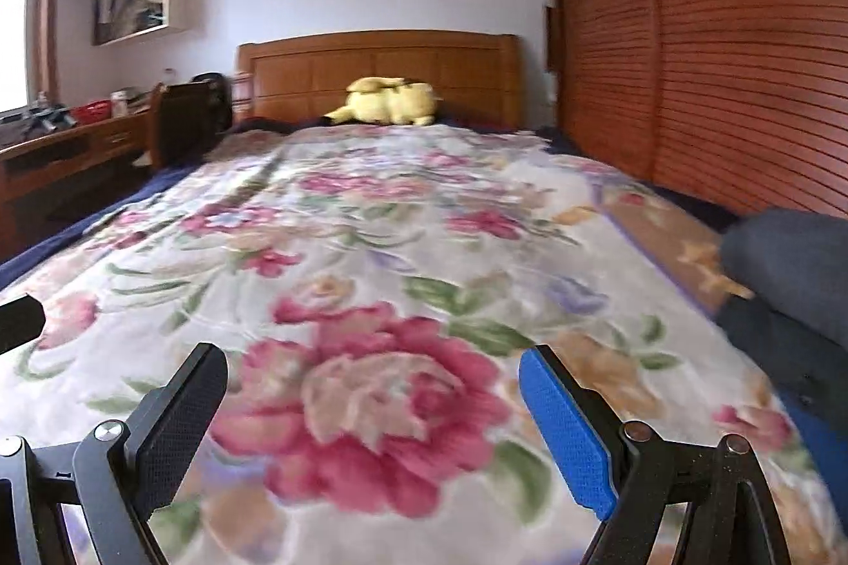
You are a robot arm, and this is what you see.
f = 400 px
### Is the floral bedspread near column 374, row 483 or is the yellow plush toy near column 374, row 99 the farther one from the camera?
That would be the yellow plush toy.

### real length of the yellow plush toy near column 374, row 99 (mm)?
Somewhere around 371 mm.

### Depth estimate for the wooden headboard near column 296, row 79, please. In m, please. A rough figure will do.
I'd estimate 1.81 m.

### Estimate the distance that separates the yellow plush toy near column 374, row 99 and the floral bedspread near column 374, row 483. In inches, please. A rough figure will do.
Estimated: 60 in.

